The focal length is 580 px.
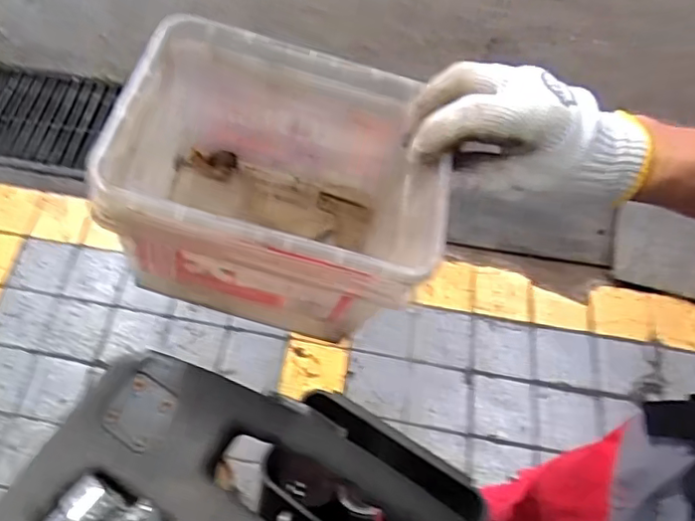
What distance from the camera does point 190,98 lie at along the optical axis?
0.422 meters

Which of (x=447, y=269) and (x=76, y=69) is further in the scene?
(x=76, y=69)

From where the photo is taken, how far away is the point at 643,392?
1.534 meters

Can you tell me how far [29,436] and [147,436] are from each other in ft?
3.550

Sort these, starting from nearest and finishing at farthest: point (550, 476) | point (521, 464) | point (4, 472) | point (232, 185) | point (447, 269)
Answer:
point (232, 185) → point (550, 476) → point (4, 472) → point (521, 464) → point (447, 269)

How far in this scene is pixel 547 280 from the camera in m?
1.677

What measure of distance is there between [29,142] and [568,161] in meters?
1.764

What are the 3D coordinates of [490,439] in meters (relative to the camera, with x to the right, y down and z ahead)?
(0.326, 0.416, 1.439)

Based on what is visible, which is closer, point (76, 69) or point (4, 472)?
point (4, 472)

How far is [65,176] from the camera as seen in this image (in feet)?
5.275

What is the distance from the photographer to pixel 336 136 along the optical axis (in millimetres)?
444

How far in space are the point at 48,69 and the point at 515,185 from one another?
74.65 inches

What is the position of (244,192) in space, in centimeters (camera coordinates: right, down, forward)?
(-8.3, -5.5, 45.7)

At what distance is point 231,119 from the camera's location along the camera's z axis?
1.439 ft

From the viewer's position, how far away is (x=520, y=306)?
1613 mm

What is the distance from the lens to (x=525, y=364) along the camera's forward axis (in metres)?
1.531

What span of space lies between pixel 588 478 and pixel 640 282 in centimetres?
121.4

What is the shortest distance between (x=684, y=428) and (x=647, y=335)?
115.0 cm

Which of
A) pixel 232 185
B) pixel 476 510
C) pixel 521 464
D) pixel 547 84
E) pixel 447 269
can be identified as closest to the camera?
pixel 547 84

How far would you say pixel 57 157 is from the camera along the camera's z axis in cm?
168.9

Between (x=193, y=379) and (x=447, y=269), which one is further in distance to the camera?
(x=447, y=269)

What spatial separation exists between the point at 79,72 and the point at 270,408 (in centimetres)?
174.4

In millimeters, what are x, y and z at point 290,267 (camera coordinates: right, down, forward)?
(-33, 4, 328)
